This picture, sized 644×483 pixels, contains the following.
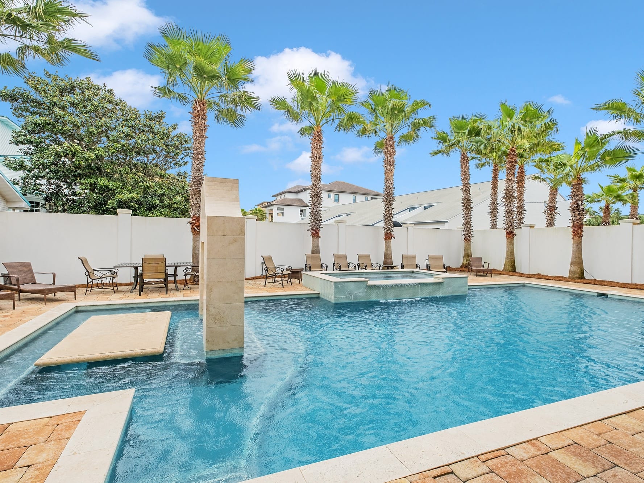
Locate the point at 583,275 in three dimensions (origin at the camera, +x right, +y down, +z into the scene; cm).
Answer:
(1113, 146, 1431)

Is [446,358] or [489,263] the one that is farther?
[489,263]

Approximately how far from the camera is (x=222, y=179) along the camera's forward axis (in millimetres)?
5675

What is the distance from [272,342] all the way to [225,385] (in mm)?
1803

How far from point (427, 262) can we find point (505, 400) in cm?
1289

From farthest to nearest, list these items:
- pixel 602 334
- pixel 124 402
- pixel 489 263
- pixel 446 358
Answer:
pixel 489 263 → pixel 602 334 → pixel 446 358 → pixel 124 402

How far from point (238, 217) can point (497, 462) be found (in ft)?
13.9

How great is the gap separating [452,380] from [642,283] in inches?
526

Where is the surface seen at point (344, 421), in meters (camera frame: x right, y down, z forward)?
(0.23, 1.89, 3.54)

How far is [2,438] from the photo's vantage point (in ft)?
9.04

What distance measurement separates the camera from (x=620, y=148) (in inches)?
533

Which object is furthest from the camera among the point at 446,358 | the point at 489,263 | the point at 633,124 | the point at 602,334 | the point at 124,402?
the point at 489,263

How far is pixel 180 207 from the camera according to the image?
62.6 ft

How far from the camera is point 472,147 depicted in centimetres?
1777

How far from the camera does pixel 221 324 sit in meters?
5.26

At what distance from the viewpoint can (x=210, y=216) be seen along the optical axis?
504cm

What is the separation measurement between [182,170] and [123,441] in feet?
64.9

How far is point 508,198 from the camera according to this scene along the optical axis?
17049 mm

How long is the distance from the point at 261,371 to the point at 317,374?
792 millimetres

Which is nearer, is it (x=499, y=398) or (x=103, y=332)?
(x=499, y=398)

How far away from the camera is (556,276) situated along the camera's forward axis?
15324 millimetres

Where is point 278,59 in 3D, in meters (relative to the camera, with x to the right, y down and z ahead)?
(-2.15, -9.08, 16.79)

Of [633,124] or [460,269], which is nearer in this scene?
[633,124]
